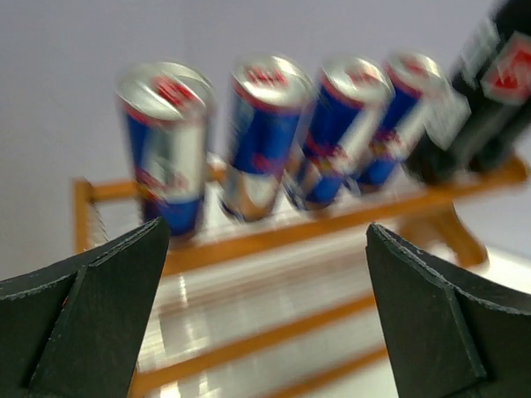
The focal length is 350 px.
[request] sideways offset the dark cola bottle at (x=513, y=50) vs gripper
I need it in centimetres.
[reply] 18.8 centimetres right
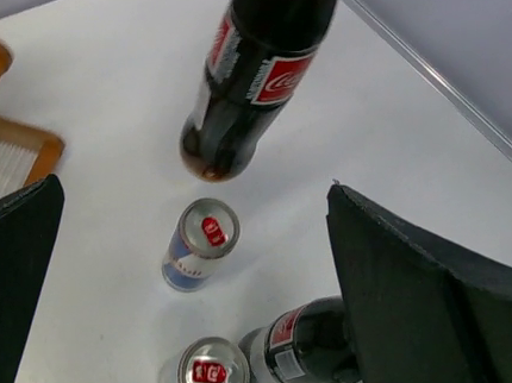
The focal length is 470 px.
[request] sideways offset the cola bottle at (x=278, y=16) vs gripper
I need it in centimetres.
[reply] 4.0 centimetres right
